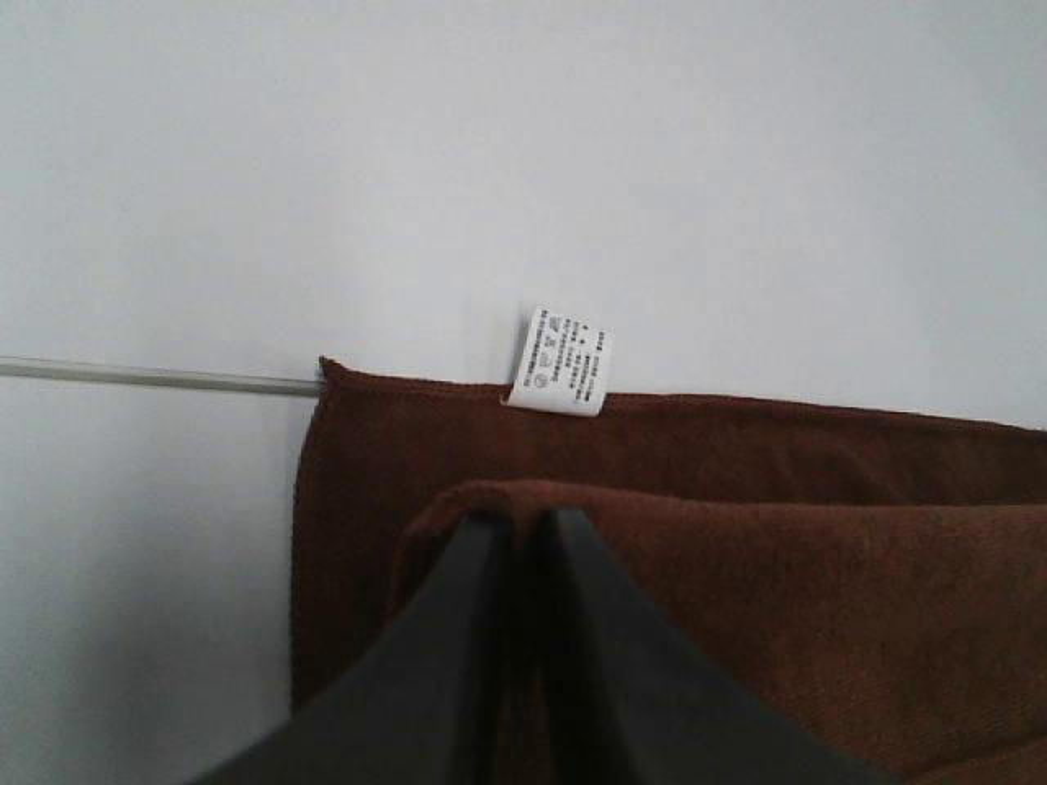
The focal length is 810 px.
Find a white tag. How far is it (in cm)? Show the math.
Pixel: (560, 362)
Opposite edges: (550, 413), (578, 319)
Span in the image = sqrt((578 - 550)^2 + (413 - 319)^2) = 98 px
Real span ≈ 2.9 cm
Depth = focal length * real span / span in the image = 810 * 2.9 / 98 = 24.0 cm
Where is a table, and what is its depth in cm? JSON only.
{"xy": [156, 376], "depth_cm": 18.6}
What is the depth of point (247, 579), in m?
0.17
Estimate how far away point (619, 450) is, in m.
0.23
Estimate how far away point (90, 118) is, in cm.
20.8
